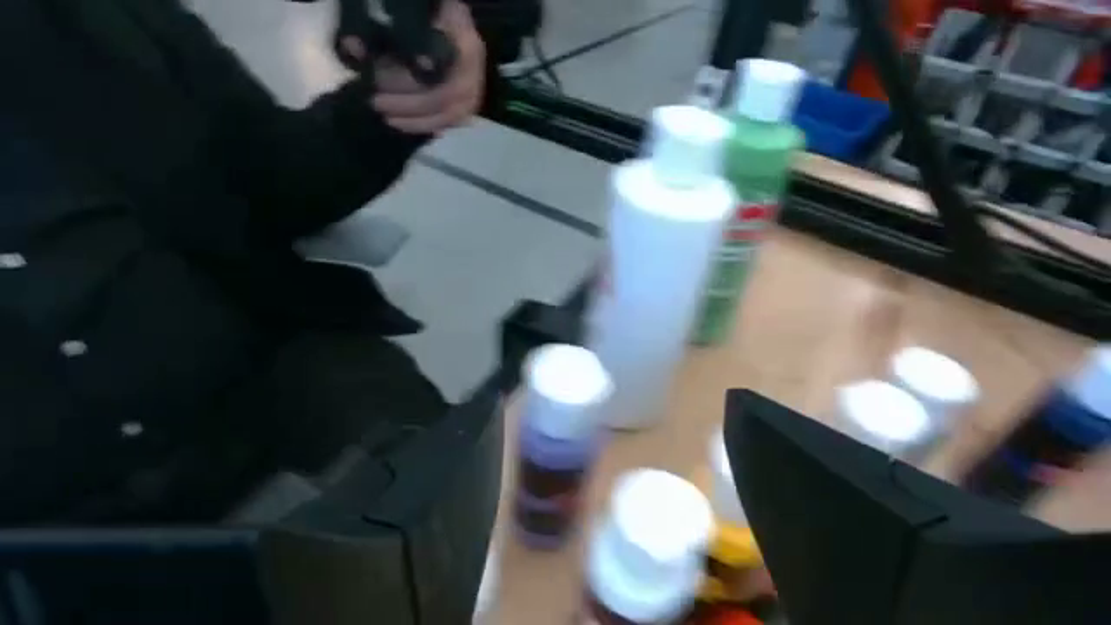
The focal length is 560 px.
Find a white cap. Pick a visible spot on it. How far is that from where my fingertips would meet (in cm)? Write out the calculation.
Where the fingertips would meet: pixel (612, 411), depth ≈ 10.9 cm
White cap: pixel (769, 78), depth ≈ 26.6 cm
Ahead = object depth - fingertip depth = 26.6 - 10.9 = 15.7 cm
Right of the fingertips ≈ 9.1 cm
Down from the fingertips ≈ -13.2 cm
Distance = √(ahead² + right² + down²) = √(15.7² + 9.1² + (-13.2)²) = 22.4 cm
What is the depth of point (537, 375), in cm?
19.4
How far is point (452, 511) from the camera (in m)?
0.072
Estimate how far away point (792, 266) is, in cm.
43.5
